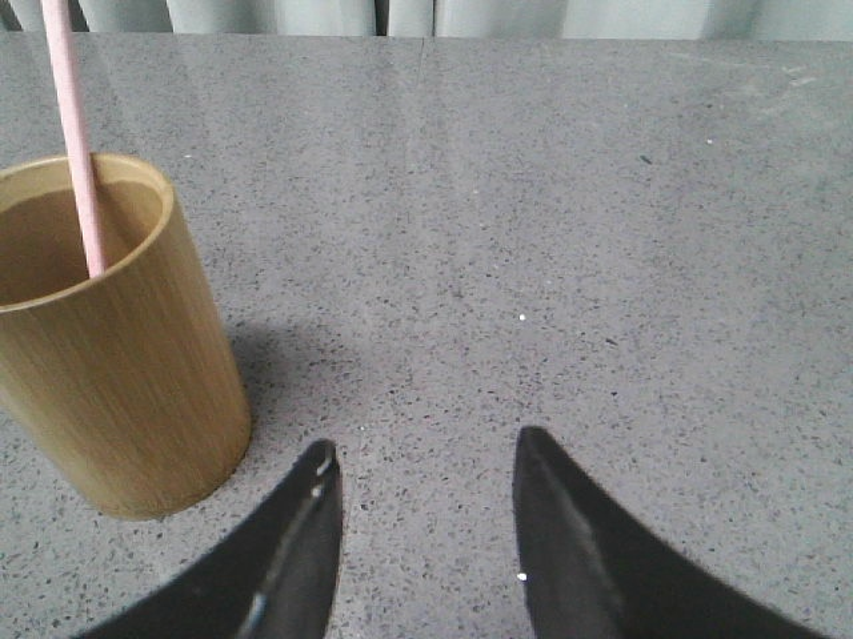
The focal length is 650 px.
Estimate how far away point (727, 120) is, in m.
0.487
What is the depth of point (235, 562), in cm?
7.5
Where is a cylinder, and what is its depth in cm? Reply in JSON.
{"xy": [120, 388], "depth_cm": 21.8}
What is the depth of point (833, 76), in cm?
53.0
